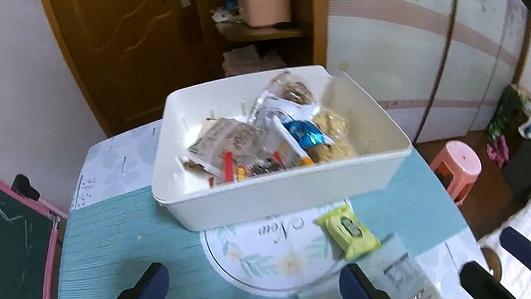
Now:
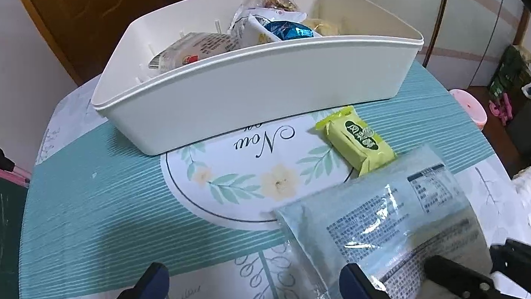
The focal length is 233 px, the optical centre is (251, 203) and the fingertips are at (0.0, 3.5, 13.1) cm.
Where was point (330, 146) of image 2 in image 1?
[327, 234]
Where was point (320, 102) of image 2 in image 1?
[324, 199]
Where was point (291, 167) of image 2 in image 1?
[299, 252]
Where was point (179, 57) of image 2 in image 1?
[215, 148]
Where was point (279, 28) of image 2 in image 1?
[297, 131]
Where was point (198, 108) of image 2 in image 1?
[236, 207]
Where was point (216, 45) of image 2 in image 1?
[246, 140]
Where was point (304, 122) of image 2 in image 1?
[311, 214]
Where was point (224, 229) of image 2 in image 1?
[250, 294]
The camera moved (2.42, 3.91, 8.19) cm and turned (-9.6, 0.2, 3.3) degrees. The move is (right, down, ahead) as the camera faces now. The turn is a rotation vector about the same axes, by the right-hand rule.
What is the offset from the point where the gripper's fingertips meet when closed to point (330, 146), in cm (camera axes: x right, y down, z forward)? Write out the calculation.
In image 1: (327, 234)
Lens distortion: too large to triangulate
Estimated depth ≈ 19.8 cm
Right of the camera ≈ 7.1 cm
Down from the camera ≈ -5.2 cm
From the fingertips = (right, down, depth) - fingertips = (7.1, -5.2, 19.8) - (0.0, 3.5, 13.1) = (7.1, -8.7, 6.7) cm
Between the fingers? no
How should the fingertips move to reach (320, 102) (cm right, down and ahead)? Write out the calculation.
In image 1: (324, 199)
Lens distortion: too large to triangulate
Estimated depth ≈ 20.3 cm
Right of the camera ≈ 6.7 cm
Down from the camera ≈ -9.7 cm
From the fingertips = (right, down, depth) - fingertips = (6.7, -9.7, 20.3) - (0.0, 3.5, 13.1) = (6.7, -13.2, 7.2) cm
Between the fingers? no
